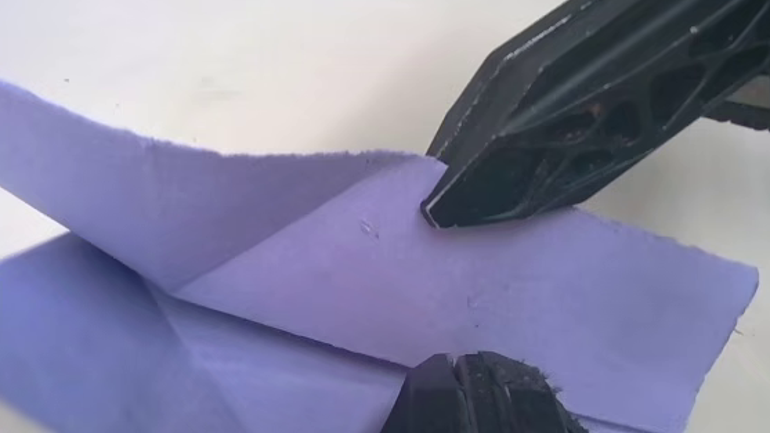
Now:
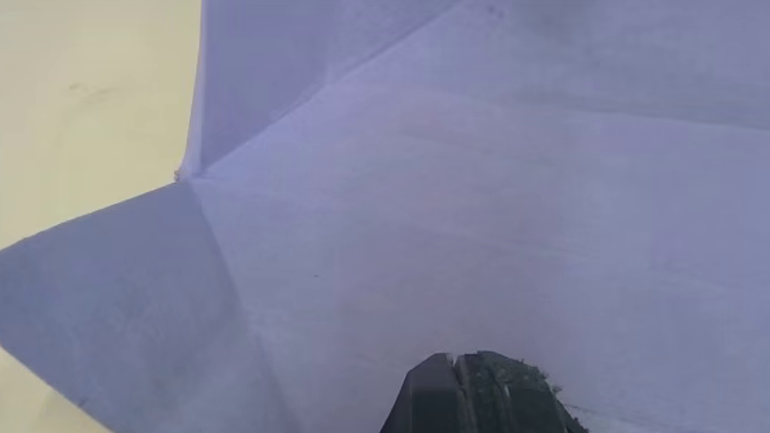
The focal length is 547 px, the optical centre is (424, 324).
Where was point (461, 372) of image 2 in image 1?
on the gripper
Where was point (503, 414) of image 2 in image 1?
on the gripper
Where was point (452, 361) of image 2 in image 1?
on the gripper
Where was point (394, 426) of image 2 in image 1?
on the gripper
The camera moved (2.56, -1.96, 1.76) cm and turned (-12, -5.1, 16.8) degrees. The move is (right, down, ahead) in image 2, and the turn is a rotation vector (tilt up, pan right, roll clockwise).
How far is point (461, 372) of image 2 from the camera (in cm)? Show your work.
Same point in image 1: it moves with the camera, so can't triangulate
Depth ≈ 7.8 cm
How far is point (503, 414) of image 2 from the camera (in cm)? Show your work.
Same point in image 1: it moves with the camera, so can't triangulate
Depth ≈ 6.7 cm
